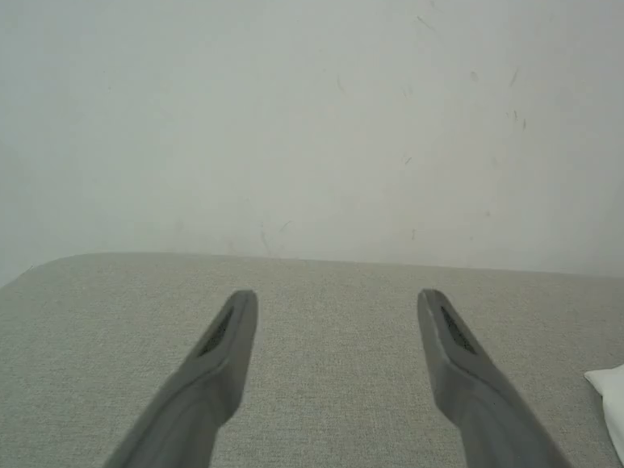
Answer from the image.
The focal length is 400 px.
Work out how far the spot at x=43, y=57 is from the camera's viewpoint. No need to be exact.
That's 607 millimeters.
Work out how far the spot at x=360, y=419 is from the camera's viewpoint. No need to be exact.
That's 274 millimeters.
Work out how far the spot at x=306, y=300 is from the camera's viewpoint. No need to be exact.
That's 428 millimeters.
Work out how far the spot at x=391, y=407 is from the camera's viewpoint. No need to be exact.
That's 282 millimeters.
